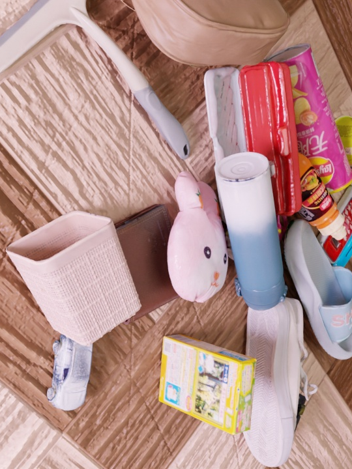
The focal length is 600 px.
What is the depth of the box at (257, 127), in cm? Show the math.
Edge pixels: (261, 62), (277, 216)
Physical size across the line of sight ≈ 20.0 cm
Size in pixels = √((277 - 261)² + (216 - 62)²) = 155 px
Depth = focal length · physical size / size in pixels = 600 · 20.0 / 155 = 77.4 cm
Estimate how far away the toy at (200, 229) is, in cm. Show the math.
Edge pixels: (192, 175), (192, 302)
Physical size across the line of sight ≈ 15.6 cm
Size in pixels = 302 - 175 = 127 px
Depth = focal length · physical size / size in pixels = 600 · 15.6 / 127 = 73.7 cm
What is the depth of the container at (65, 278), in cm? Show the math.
Edge pixels: (48, 222), (113, 329)
Physical size across the line of sight ≈ 13.2 cm
Size in pixels = √((113 - 48)² + (329 - 222)²) = 125 px
Depth = focal length · physical size / size in pixels = 600 · 13.2 / 125 = 63.4 cm
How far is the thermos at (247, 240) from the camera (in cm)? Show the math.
Edge pixels: (240, 152), (262, 310)
Physical size across the line of sight ≈ 20.2 cm
Size in pixels = √((262 - 240)² + (310 - 152)²) = 160 px
Depth = focal length · physical size / size in pixels = 600 · 20.2 / 160 = 75.8 cm
